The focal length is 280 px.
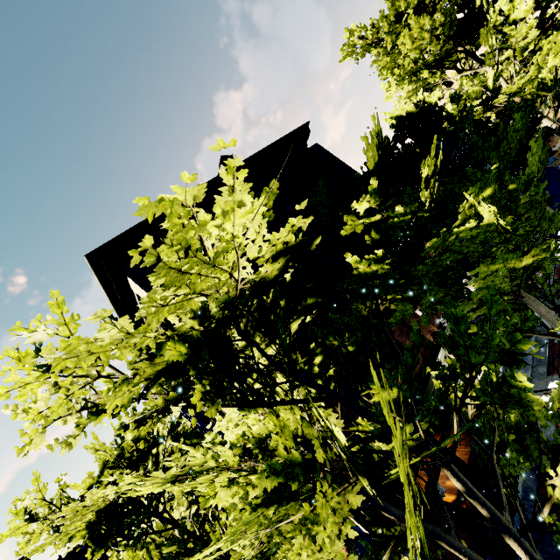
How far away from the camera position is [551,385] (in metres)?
5.58

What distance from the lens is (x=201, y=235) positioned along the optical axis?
7.41 ft

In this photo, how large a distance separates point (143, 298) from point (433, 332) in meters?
10.3

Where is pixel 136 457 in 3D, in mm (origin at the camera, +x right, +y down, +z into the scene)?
(-4454, 5483, 8664)

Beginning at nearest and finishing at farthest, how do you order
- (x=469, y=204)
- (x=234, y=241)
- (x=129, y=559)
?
(x=234, y=241) < (x=469, y=204) < (x=129, y=559)

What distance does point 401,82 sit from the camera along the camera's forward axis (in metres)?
16.3

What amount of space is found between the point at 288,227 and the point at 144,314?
5.13 feet

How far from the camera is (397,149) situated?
419 inches

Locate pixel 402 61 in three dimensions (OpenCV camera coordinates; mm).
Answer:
(6809, -12091, 15508)

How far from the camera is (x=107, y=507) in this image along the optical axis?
7.30 metres

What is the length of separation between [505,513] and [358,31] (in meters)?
21.1

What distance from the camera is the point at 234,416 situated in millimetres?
5918

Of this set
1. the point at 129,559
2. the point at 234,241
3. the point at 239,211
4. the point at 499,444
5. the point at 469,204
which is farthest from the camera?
the point at 499,444

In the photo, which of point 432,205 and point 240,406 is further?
point 432,205

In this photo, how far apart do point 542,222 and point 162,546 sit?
12033mm

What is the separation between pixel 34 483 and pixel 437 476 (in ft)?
37.6

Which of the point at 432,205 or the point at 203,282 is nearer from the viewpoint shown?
the point at 203,282

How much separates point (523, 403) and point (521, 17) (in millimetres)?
19215

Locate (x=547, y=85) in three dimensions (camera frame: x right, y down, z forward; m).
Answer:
(12.63, -9.20, 13.23)

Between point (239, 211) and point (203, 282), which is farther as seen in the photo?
point (203, 282)

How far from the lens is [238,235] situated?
98.5 inches

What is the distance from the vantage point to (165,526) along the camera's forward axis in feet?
29.4

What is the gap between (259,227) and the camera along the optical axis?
2.59 metres
